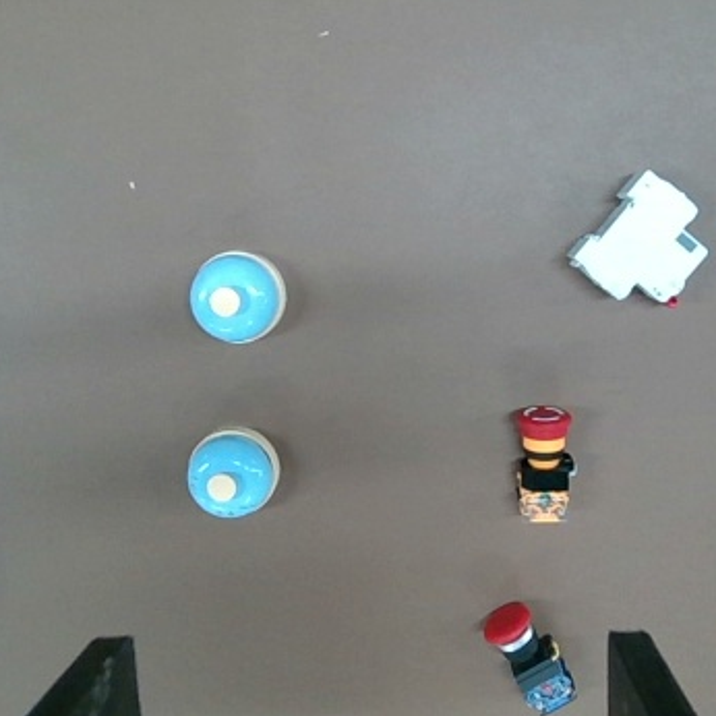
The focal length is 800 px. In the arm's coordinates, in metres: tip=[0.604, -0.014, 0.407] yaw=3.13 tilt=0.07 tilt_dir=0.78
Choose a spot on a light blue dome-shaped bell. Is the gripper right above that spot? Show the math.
Light blue dome-shaped bell: pixel (234, 462)
Where the gripper would land: (431, 346)
Gap right in the picture ≈ -0.134 m
Gap up in the picture ≈ -0.074 m
Picture right, in the arm's axes = (cos(yaw), sin(yaw)) = (cos(3.13), sin(3.13)) = (-1.000, 0.012)
Picture up, in the arm's axes = (-sin(yaw), cos(yaw)) = (-0.012, -1.000)
Move = gap right × picture right + gap up × picture up = -0.134 × (-1.000, 0.012) + (-0.074) × (-0.012, -1.000) = (0.135, 0.072) m
New position = tip + move = (0.604, -0.014) + (0.135, 0.072) = (0.739, 0.058) m
Distance to move = √(0.135² + 0.072²) = 0.153 m
Lined up (within 0.02 m)? 0.153 ≥ 0.02, so no
